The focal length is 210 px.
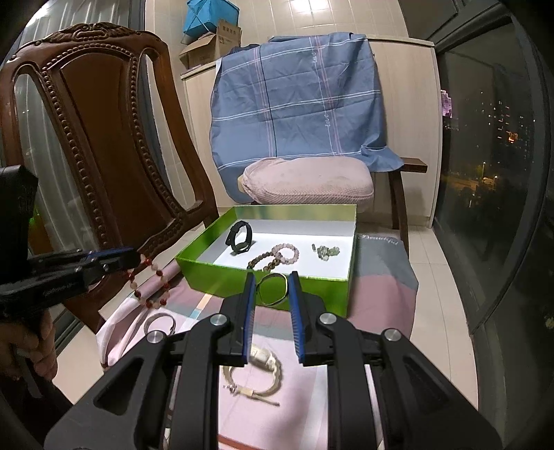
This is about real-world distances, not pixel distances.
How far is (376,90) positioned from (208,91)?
1007 mm

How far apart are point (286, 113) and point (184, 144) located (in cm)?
75.7

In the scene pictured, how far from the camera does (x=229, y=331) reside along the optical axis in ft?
0.252

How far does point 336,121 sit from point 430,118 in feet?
1.743

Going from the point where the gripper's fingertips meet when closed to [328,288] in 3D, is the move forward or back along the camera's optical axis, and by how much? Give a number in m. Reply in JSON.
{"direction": "forward", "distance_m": 0.106}

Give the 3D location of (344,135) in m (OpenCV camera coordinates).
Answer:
(0.360, -0.456, 0.972)

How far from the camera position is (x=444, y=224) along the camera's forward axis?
0.918 meters

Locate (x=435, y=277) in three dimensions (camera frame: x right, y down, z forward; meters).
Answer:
(0.754, 0.242, 0.759)

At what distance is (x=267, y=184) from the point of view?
564 millimetres

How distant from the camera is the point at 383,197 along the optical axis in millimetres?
1110

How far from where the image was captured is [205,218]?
1.576ft

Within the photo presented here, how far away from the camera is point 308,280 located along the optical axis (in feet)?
0.788

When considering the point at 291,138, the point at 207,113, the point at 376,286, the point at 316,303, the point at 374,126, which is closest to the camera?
the point at 316,303

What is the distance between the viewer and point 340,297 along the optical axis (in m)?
0.236

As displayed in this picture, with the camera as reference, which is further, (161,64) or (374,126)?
(374,126)

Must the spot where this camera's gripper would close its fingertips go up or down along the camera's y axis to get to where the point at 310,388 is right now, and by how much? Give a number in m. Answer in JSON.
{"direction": "down", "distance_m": 0.141}

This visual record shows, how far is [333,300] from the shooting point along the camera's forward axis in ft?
0.796

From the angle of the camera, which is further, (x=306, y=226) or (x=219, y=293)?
(x=306, y=226)

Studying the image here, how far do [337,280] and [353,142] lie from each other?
94.2cm

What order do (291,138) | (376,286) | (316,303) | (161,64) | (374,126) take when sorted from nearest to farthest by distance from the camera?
(316,303) → (376,286) → (161,64) → (374,126) → (291,138)

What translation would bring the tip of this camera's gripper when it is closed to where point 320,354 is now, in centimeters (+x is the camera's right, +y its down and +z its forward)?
(1.6, 1.0, -6.4)

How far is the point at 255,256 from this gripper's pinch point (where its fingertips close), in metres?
0.297

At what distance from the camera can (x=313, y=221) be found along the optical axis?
1.405 ft

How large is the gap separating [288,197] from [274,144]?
0.663m

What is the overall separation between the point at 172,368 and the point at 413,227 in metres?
1.399

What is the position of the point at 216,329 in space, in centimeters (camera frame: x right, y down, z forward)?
(-2.2, 4.0, 7.3)

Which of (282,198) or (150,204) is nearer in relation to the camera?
(150,204)
